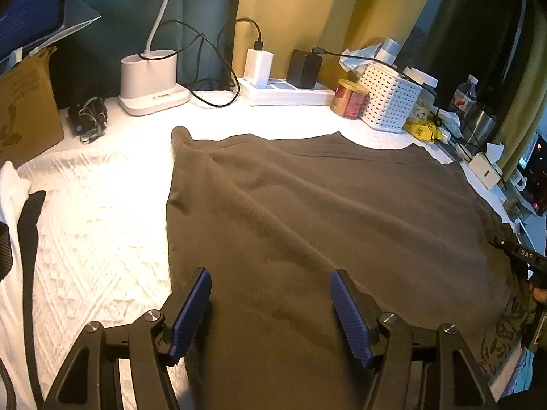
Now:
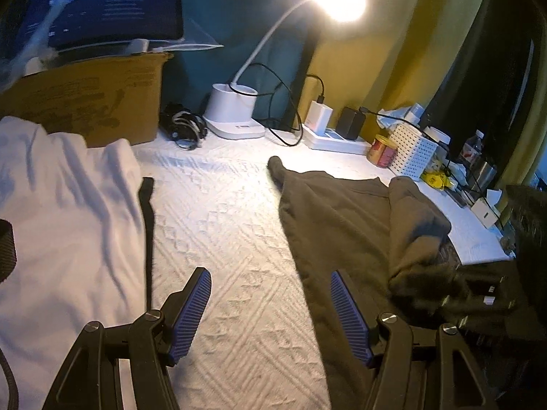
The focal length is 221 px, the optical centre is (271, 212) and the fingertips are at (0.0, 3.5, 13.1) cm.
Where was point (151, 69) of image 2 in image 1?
[34, 72]
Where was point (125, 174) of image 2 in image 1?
[5, 201]
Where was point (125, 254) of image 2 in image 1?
[7, 290]
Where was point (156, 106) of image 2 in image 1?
[53, 105]
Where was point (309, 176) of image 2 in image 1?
[228, 143]
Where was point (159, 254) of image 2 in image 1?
[37, 283]
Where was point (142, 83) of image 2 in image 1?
[28, 90]
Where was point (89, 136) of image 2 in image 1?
out of view
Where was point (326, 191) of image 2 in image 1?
[245, 162]
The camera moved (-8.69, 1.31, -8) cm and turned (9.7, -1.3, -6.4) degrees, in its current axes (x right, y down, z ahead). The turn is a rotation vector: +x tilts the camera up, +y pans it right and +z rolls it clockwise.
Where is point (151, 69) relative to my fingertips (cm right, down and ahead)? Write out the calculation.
In image 1: (34, 72)
Lens distortion: too large to triangulate
Estimated depth ≈ 19.3 cm
Right of the camera ≈ -14.2 cm
Down from the camera ≈ -17.0 cm
From the fingertips = (right, down, depth) - fingertips = (-14.2, -17.0, 19.3) - (0.0, 3.5, 13.1) = (-14.2, -20.5, 6.2) cm
Would the fingertips close on that exact spot? no
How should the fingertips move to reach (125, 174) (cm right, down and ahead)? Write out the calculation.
In image 1: (5, 201)
Lens distortion: too large to triangulate
Estimated depth ≈ 16.0 cm
Right of the camera ≈ -12.7 cm
Down from the camera ≈ -3.3 cm
From the fingertips = (right, down, depth) - fingertips = (-12.7, -3.3, 16.0) - (0.0, 3.5, 13.1) = (-12.7, -6.8, 2.9) cm
Would the fingertips close on that exact spot? no
